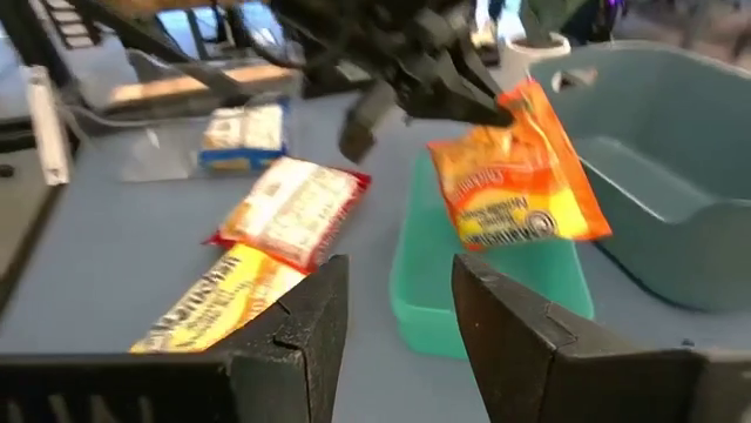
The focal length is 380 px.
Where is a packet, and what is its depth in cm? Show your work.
Location: (520, 199)
Opposite edges: (449, 212), (576, 154)
Span in pixels = sqrt((576 - 449)^2 + (212 - 154)^2) = 140 px
Actual span ≈ 11.0 cm
Distance from the camera = focal length * actual span / span in pixels = 380 * 11.0 / 140 = 29.9 cm
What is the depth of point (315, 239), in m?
0.345
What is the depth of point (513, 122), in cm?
27.8
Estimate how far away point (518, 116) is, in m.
0.274
